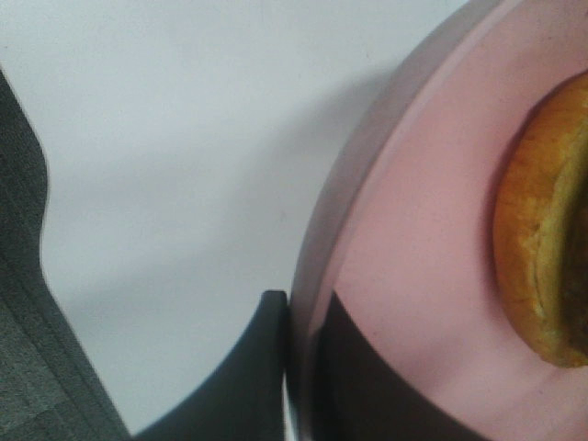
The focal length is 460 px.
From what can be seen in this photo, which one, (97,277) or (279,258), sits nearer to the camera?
(97,277)

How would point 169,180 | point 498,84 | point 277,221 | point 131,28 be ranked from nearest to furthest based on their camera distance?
point 498,84
point 131,28
point 169,180
point 277,221

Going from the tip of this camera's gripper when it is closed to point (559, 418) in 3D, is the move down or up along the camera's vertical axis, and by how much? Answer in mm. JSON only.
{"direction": "down", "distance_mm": 49}

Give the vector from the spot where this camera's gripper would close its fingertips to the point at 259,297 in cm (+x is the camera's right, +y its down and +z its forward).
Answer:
(-2.0, 2.1, 13.5)

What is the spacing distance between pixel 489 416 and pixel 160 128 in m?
0.177

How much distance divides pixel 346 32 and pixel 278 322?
18.7cm

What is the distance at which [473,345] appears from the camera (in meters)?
0.156

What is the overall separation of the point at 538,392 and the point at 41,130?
0.219 m

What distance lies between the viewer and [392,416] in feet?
0.215

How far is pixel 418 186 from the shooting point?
12.9cm

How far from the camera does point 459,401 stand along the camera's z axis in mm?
156

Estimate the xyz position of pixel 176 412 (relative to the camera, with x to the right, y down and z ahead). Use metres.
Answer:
(-0.017, 0.030, 0.066)

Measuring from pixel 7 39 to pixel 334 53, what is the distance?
0.147m

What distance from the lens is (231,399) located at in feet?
0.228

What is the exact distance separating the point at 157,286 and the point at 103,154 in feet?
0.227

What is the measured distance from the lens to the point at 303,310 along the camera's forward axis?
99 millimetres

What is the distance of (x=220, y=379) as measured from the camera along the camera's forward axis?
0.248 ft

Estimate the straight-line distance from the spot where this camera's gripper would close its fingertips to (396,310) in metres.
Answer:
0.034

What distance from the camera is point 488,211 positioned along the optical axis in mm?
149

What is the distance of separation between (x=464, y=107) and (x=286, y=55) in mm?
124

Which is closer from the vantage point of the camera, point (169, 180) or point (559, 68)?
point (559, 68)

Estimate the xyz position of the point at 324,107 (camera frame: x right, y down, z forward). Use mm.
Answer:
(16, -51, 246)

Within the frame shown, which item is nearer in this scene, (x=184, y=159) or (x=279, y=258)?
(x=184, y=159)

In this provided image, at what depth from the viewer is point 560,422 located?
173mm

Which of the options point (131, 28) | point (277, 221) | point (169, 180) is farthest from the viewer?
point (277, 221)

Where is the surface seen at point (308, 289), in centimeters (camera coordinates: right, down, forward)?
(0.3, 1.9, 9.8)

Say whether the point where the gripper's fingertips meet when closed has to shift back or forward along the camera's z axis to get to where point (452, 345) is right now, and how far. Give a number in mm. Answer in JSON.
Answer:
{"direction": "forward", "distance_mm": 31}
